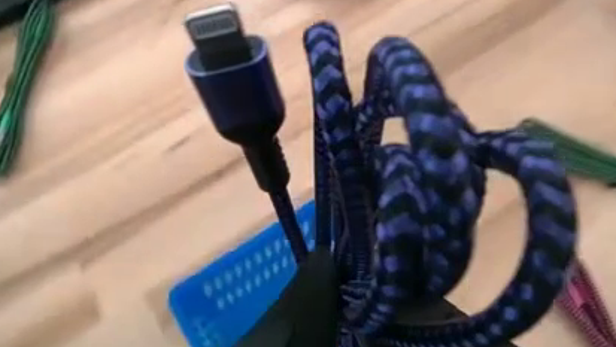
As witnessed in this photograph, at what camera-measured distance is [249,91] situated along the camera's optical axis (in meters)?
0.109

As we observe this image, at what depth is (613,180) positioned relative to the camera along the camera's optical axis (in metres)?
0.351

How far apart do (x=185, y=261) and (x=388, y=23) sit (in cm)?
26.7

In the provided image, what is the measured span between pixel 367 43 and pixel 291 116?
0.098 meters

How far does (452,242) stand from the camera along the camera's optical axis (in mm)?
66

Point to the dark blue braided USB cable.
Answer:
(424, 201)

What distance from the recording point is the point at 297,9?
440 mm

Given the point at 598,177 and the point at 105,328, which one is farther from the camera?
the point at 598,177

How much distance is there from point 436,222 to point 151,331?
301mm

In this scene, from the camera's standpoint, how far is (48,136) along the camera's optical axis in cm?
39.0

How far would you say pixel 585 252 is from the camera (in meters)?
0.337

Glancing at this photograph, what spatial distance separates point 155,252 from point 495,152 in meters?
0.318

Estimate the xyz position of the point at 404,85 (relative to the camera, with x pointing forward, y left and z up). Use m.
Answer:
(0.067, -0.013, 0.012)

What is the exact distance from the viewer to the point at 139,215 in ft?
1.176

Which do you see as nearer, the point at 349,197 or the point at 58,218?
the point at 349,197

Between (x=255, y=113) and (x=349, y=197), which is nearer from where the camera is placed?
(x=349, y=197)

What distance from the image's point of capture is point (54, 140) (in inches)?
15.28

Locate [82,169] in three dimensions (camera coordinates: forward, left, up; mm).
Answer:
(376, 176, 3)
